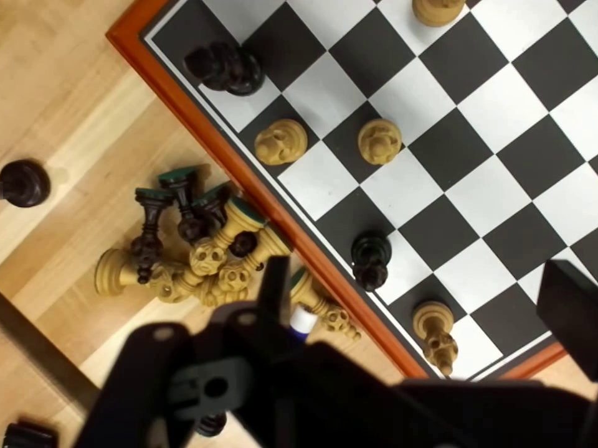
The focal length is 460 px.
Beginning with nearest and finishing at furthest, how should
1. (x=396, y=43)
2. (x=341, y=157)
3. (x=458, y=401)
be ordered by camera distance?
(x=458, y=401)
(x=396, y=43)
(x=341, y=157)

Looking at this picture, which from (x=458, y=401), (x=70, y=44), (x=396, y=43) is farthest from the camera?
(x=70, y=44)

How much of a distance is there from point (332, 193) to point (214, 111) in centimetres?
9.6

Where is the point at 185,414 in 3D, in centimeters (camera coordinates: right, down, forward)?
(-2.7, 4.5, 11.0)

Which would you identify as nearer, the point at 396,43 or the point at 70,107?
the point at 396,43

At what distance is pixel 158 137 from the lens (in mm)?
341

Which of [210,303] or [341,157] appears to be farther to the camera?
[210,303]

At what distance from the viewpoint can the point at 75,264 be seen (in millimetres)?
380

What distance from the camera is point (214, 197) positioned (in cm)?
31.7

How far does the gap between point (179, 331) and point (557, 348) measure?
29.1cm

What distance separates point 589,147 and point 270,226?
0.694ft

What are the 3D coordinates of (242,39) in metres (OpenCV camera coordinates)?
(-0.036, -0.118, 0.297)

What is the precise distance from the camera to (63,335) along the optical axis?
0.40m

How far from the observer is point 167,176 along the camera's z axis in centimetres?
32.3

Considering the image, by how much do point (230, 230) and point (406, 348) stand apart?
0.15m

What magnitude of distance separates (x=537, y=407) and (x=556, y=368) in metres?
0.29

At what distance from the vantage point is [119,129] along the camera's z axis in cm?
34.5

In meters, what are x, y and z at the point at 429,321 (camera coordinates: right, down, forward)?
(0.087, 0.065, 0.300)

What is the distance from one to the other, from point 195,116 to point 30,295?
0.21 m

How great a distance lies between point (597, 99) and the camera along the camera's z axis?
263 millimetres

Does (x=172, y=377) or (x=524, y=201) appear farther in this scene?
(x=524, y=201)

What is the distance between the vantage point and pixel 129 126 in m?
0.34

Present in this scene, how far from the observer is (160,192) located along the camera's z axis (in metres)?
0.33
